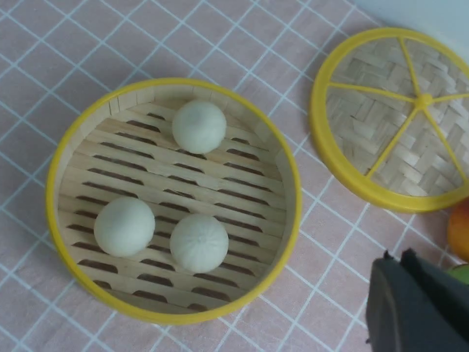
Please work out how wide the basket is. In centimeters, please.
Answer:
I'd put it at 21.7 centimeters.
At what distance from the camera does the basket appear (centimeters)?
Answer:
The camera is 38.3 centimeters from the basket.
